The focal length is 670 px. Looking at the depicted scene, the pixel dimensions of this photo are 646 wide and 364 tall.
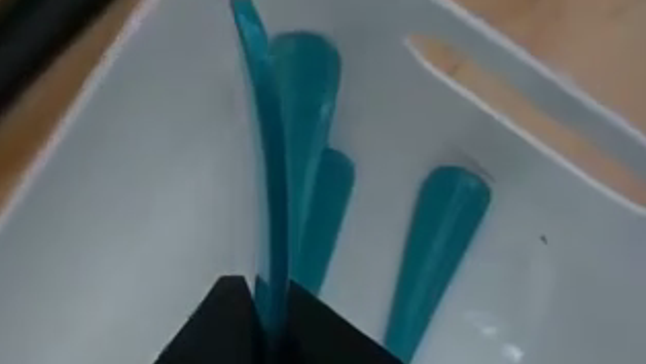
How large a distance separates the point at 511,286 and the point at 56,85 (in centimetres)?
14.7

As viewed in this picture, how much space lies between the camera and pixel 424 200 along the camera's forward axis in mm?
196

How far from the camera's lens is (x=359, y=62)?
19.7 cm

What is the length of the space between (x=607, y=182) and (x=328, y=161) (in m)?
0.075

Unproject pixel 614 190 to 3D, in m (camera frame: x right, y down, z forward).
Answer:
(0.077, 0.002, 0.196)

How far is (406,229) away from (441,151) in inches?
0.95

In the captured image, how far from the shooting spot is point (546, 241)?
0.196 meters

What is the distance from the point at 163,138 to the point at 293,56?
1.79 inches

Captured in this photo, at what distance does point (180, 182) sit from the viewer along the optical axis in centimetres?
19.8

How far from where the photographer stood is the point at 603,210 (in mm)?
196

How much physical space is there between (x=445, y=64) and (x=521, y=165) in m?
0.035

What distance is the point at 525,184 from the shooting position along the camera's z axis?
0.644ft

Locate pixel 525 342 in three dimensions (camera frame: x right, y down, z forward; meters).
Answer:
(0.055, 0.045, 0.196)

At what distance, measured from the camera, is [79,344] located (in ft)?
0.648

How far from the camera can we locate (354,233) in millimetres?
197

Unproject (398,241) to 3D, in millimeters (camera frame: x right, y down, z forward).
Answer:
(20, 17, 197)

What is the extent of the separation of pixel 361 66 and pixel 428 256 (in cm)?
5.7

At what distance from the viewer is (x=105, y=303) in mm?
198
